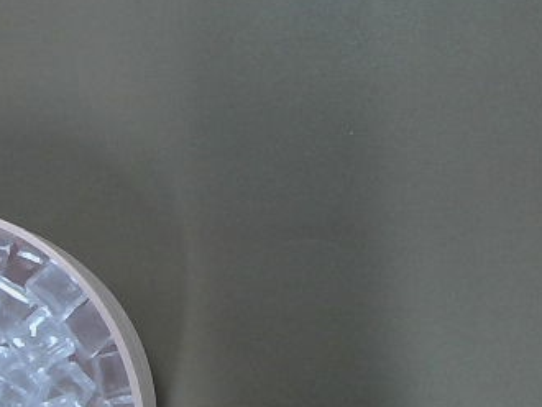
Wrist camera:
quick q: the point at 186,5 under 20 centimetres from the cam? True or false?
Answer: False
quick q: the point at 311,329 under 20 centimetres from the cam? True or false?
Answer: False
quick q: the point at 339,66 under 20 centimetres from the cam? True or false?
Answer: False
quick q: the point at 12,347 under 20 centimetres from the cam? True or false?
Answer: False
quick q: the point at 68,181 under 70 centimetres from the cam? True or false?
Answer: True
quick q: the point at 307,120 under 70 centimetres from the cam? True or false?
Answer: True
